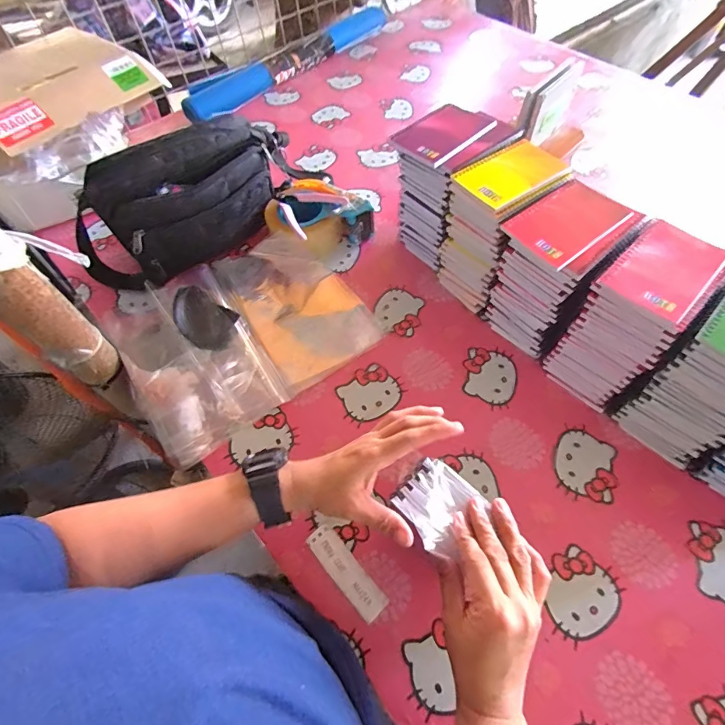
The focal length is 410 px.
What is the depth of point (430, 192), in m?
0.567
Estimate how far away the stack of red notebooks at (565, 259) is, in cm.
54.0
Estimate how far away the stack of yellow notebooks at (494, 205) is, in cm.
58.2
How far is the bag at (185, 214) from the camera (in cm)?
63.1
